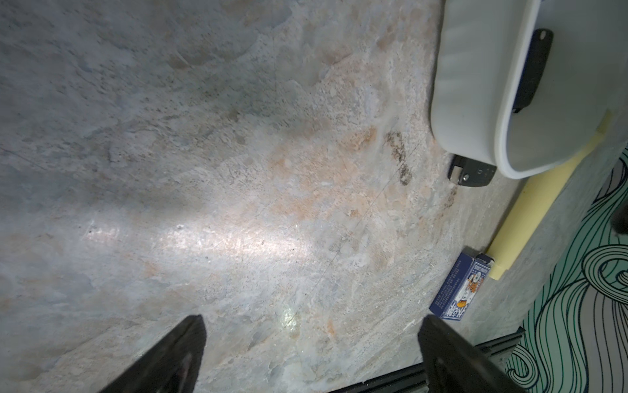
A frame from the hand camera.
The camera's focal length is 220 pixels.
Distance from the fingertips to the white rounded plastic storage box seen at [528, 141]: 10.0 in.
